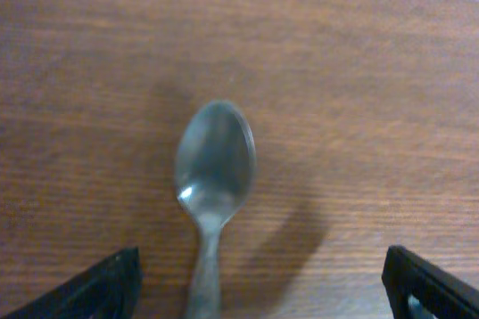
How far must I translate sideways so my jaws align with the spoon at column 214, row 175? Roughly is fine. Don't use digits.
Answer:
Left by eighteen millimetres.
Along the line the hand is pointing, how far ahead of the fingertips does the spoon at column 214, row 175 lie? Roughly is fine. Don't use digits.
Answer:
Twenty-eight millimetres.
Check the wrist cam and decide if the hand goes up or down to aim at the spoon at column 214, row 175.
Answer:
Up.
